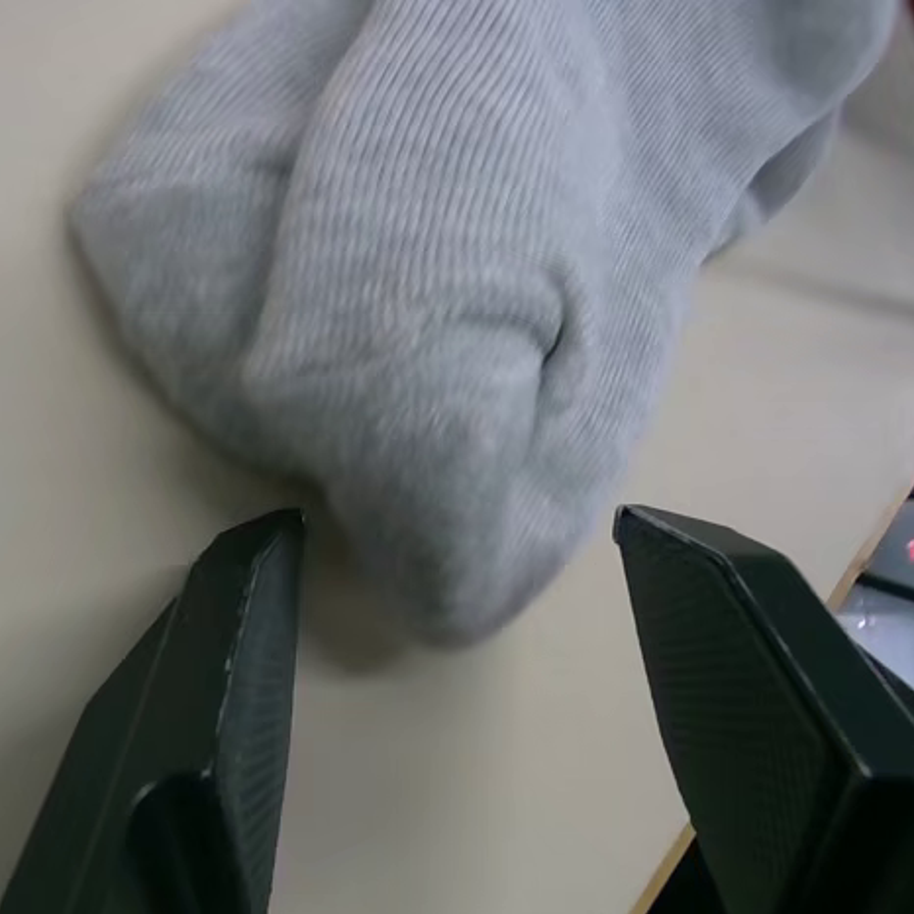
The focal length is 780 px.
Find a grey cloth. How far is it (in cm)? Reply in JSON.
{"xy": [401, 240], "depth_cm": 7.6}
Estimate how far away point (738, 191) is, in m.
0.13
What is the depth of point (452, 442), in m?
0.07
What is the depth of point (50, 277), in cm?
8.9
